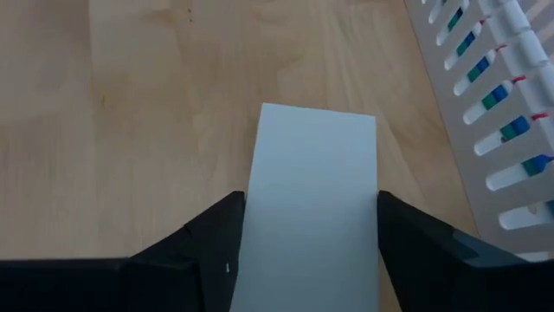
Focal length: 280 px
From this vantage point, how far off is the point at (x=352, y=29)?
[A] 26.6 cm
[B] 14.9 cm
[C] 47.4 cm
B
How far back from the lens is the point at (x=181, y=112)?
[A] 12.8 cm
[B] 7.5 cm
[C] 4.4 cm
A
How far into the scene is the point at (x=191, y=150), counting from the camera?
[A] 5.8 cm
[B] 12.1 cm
B
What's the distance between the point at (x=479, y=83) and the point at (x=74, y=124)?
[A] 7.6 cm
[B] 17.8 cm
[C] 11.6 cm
B
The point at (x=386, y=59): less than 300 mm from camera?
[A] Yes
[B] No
A
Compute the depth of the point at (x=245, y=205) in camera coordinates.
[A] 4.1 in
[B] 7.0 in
A
